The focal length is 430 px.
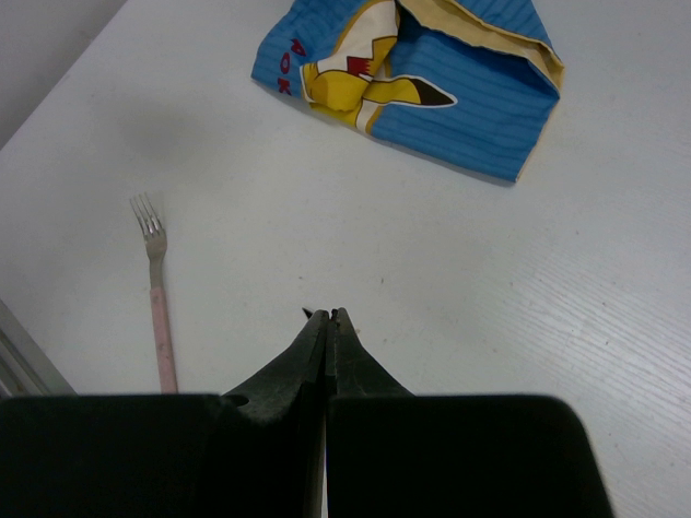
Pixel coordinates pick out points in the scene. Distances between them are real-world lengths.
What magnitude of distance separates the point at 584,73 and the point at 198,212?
0.373 meters

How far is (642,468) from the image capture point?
0.273 meters

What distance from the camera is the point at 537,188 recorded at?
345 millimetres

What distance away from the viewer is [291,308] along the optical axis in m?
0.373

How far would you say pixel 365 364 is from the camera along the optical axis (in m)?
0.094

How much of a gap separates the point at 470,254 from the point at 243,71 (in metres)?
0.321

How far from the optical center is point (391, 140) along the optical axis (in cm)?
38.5

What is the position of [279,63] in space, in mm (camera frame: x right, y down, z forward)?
(-65, -190, 421)

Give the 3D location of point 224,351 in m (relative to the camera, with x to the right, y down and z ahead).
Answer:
(-0.106, 0.081, 0.378)

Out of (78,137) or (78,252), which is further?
(78,137)

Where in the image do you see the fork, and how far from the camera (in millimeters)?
(160, 294), 408 millimeters

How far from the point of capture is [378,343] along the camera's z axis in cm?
34.3

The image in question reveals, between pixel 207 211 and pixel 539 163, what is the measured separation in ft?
1.008

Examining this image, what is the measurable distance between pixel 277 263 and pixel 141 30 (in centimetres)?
38.8

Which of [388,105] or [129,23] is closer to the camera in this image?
[388,105]

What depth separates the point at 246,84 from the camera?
468 mm

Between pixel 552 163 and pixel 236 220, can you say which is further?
pixel 236 220

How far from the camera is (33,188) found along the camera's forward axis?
0.510 meters

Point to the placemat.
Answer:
[454, 86]
